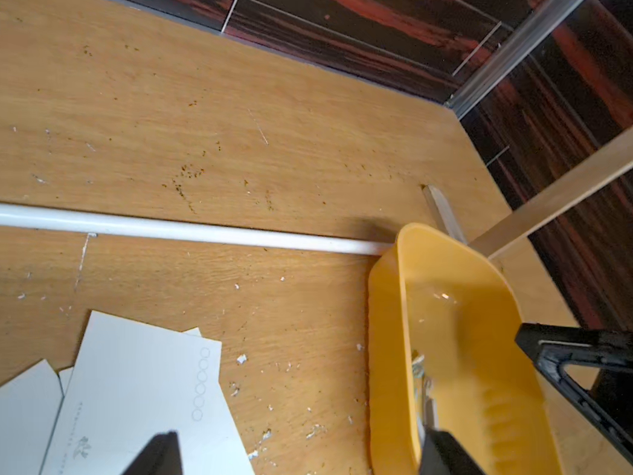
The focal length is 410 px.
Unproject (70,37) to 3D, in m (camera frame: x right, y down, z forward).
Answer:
(-0.237, -0.180, 0.370)

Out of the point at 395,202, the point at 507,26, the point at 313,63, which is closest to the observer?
the point at 395,202

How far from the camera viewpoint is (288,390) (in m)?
0.315

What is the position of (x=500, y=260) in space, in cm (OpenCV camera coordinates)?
(25.8, 2.9, 59.4)

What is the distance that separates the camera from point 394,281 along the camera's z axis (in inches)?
14.02

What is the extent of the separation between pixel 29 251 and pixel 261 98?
1.002 ft

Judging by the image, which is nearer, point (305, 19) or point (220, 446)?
point (220, 446)

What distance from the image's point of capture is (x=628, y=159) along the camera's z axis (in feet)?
1.258

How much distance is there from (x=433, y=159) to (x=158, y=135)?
429 millimetres

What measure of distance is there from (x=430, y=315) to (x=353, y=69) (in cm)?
41.4

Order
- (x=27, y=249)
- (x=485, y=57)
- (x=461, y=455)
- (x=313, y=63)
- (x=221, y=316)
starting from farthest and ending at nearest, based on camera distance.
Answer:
(x=485, y=57)
(x=313, y=63)
(x=221, y=316)
(x=27, y=249)
(x=461, y=455)

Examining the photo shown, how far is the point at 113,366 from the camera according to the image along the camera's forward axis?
25.5 cm

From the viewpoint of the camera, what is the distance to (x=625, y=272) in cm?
62.0

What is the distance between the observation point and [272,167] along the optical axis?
435mm

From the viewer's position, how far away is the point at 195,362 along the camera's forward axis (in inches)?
11.24

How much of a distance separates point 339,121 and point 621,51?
434 millimetres

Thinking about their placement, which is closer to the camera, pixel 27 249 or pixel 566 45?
pixel 27 249

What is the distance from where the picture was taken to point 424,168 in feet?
2.003

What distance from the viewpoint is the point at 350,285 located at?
408 mm

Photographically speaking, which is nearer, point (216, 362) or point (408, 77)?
point (216, 362)

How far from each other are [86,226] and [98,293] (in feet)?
0.152

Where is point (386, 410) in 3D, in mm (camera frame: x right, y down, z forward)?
(52, 122, 316)

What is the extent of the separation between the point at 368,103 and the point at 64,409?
1.756ft
